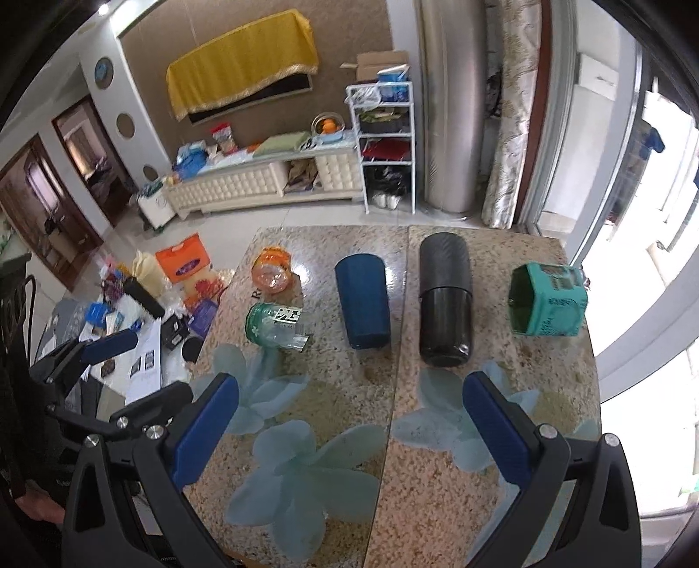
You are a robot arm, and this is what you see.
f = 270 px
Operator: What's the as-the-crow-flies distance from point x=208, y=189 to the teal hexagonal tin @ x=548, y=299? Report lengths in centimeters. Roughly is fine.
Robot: 234cm
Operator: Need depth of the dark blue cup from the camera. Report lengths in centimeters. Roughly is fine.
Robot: 35cm
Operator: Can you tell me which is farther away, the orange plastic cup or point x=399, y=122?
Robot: Point x=399, y=122
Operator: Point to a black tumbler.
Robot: x=446, y=306
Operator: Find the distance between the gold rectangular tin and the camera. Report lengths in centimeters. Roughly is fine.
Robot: I can't spot any gold rectangular tin.
